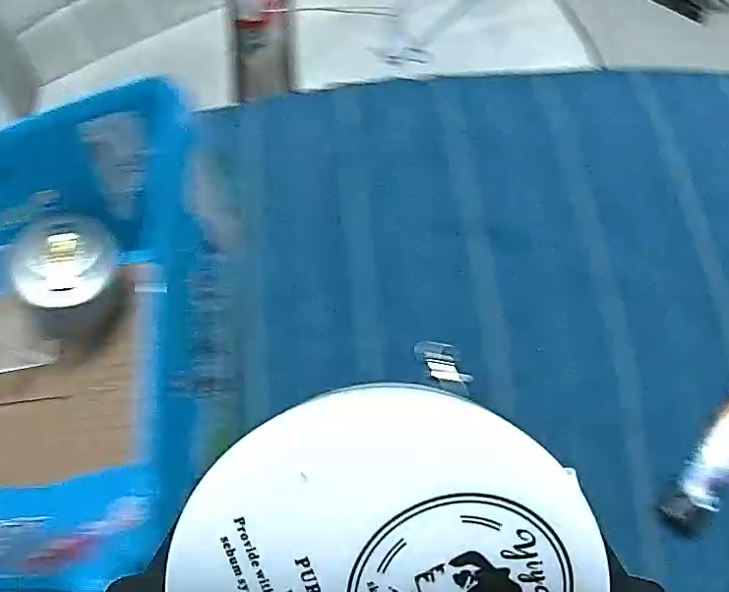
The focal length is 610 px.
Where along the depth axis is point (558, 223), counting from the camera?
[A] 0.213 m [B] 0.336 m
[B] 0.336 m
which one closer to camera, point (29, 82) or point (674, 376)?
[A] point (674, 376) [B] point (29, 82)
[A] point (674, 376)
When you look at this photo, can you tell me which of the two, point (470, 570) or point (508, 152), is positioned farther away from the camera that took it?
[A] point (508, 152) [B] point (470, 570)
[A] point (508, 152)
